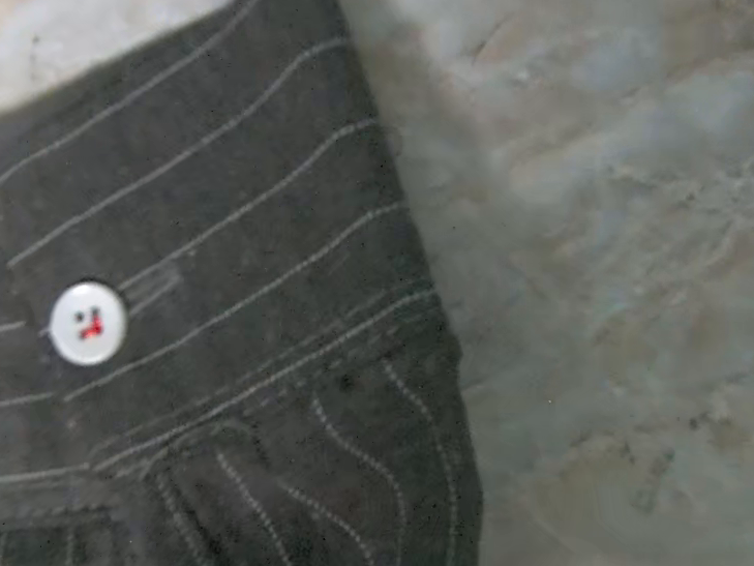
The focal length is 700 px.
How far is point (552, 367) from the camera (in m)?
0.10
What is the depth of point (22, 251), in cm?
11.2
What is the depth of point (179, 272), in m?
0.11
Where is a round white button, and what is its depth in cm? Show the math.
Pixel: (88, 322)
Edge pixels: (65, 359), (111, 290)
Size in pixels = sqrt((111 - 65)^2 + (359 - 290)^2) = 83 px
Physical size: about 1.3 cm
Distance from the camera = focal length * physical size / size in pixels = 700 * 1.3 / 83 = 11.0 cm
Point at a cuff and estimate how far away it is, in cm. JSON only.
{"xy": [109, 265], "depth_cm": 10.8}
